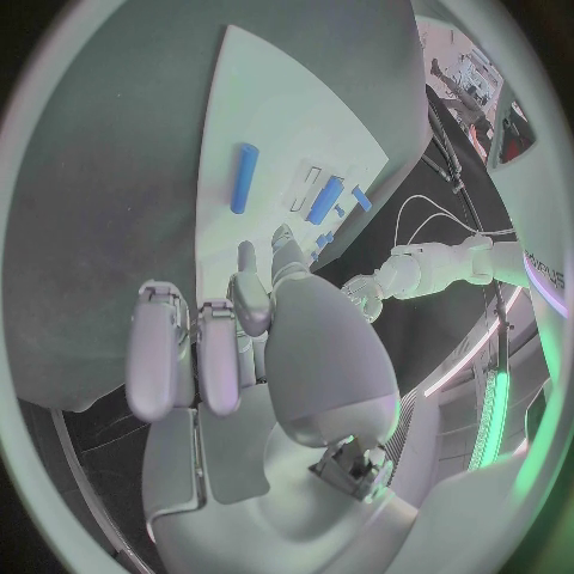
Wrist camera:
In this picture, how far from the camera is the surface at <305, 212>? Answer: The estimated depth of the surface at <305, 212> from the camera is 209 mm.
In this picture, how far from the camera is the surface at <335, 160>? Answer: The estimated depth of the surface at <335, 160> from the camera is 182 mm.
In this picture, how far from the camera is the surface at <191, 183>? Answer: The estimated depth of the surface at <191, 183> from the camera is 104 mm.
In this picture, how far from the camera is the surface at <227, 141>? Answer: The estimated depth of the surface at <227, 141> from the camera is 94 mm.
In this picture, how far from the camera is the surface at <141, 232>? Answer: The estimated depth of the surface at <141, 232> from the camera is 98 mm.
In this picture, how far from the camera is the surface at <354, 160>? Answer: The estimated depth of the surface at <354, 160> from the camera is 206 mm.
